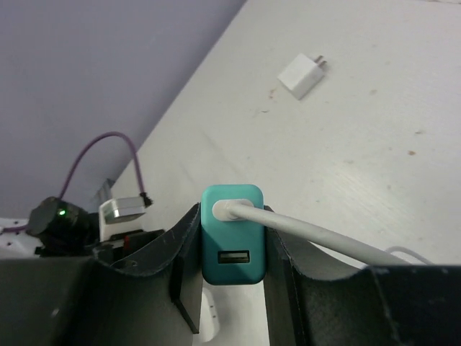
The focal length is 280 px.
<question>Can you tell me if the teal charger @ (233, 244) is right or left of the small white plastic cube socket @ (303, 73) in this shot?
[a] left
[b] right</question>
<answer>[a]</answer>
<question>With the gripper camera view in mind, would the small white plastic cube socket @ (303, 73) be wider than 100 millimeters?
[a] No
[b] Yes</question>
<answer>[a]</answer>
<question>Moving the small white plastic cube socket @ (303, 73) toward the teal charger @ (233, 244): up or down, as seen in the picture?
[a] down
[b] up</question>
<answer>[a]</answer>
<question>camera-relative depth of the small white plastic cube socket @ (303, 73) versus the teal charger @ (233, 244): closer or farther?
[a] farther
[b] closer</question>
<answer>[a]</answer>
